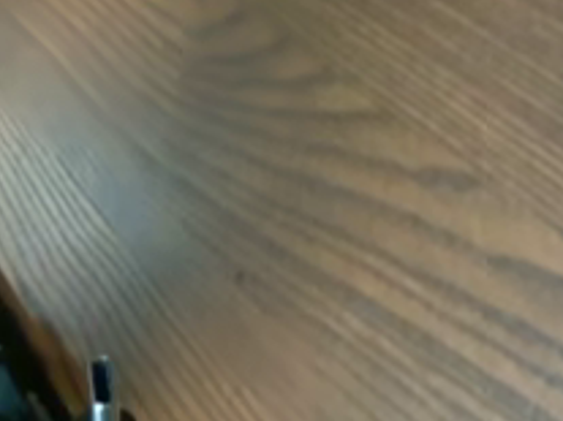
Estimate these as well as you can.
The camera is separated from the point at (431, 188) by 12.6 inches.
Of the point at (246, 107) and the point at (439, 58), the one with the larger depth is the point at (246, 107).
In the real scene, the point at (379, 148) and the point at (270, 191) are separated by 2.1 inches, point to point.
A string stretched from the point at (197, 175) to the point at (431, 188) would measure 4.7 inches.
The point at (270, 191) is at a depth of 14.5 inches.
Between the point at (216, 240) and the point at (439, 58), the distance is 4.7 inches.
